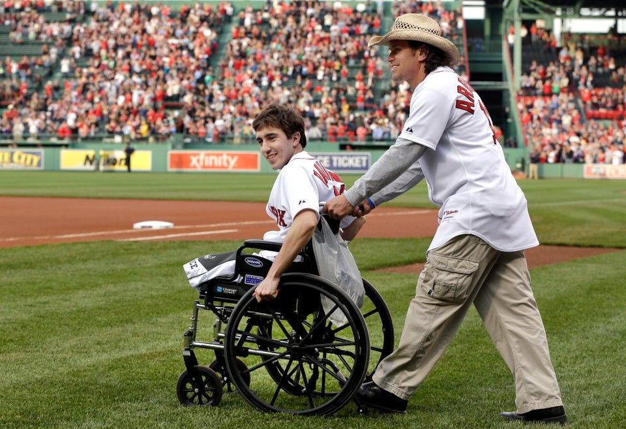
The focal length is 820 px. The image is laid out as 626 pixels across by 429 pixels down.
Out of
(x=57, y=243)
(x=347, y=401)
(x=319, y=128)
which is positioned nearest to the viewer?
(x=347, y=401)

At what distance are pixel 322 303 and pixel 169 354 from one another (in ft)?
6.74

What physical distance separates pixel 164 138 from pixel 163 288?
34688 millimetres

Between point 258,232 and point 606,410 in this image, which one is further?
point 258,232

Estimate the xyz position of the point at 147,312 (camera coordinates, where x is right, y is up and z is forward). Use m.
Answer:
(-1.46, -0.87, 7.31)

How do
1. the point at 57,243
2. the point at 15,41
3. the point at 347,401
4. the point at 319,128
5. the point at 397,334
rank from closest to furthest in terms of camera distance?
the point at 347,401 → the point at 397,334 → the point at 57,243 → the point at 319,128 → the point at 15,41

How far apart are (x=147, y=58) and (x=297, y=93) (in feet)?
31.7

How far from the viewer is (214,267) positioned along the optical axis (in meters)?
4.34

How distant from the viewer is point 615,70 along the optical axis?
4709cm

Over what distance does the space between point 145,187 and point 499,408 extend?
1002 inches

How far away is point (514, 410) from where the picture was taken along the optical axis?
454 centimetres

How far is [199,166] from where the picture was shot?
42.2 m

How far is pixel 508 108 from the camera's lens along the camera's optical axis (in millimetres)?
45844

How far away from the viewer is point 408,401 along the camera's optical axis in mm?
4645

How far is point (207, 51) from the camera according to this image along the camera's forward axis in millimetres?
47812

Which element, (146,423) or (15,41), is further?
(15,41)

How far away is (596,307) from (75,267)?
5989 mm

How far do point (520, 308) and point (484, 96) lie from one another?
4728 cm

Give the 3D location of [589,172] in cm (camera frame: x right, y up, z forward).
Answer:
(1346, 207, 4019)

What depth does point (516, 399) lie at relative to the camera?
423 cm

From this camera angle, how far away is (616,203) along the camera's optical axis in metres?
23.2

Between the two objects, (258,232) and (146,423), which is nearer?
(146,423)

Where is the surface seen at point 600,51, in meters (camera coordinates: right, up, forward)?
(16.91, 9.56, 48.56)
